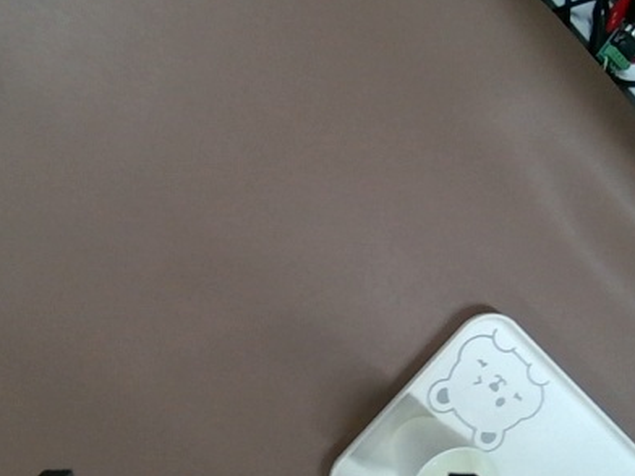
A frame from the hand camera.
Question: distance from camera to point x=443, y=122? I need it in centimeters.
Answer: about 52.0 centimeters

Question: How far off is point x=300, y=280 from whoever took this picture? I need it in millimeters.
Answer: about 513 millimeters

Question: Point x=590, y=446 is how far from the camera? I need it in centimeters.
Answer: about 58.8 centimeters

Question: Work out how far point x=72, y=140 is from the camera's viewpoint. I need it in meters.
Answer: about 0.462 meters

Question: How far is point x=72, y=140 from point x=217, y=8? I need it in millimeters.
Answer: about 145 millimeters

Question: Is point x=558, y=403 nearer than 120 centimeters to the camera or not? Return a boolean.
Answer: true

